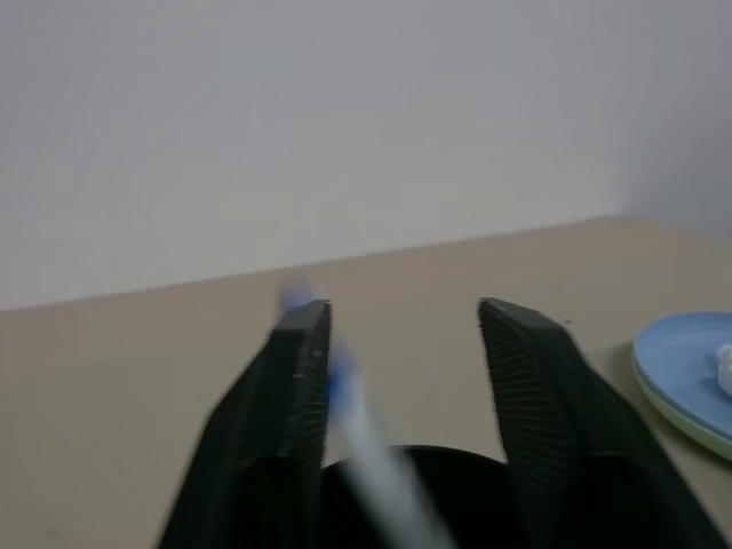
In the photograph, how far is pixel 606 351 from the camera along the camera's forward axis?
1.216 ft

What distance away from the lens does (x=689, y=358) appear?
0.341 m

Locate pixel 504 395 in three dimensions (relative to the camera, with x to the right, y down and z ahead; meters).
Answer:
(0.026, 0.022, 0.085)

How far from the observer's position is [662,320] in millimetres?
369

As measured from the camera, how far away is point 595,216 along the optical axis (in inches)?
31.36

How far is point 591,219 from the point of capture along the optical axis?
31.36 inches

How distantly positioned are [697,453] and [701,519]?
0.914 feet

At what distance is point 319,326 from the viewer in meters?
0.087

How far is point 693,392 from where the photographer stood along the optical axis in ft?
1.015

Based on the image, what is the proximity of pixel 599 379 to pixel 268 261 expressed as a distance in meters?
0.565

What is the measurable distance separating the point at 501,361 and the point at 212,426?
2.09 inches

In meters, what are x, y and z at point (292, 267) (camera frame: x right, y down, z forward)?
(-0.101, -0.014, 0.617)

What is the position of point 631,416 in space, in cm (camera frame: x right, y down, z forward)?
(3.9, 2.0, 6.4)

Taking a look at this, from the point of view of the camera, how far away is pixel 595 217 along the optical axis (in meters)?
0.799

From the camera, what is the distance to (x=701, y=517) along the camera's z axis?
2.24 inches
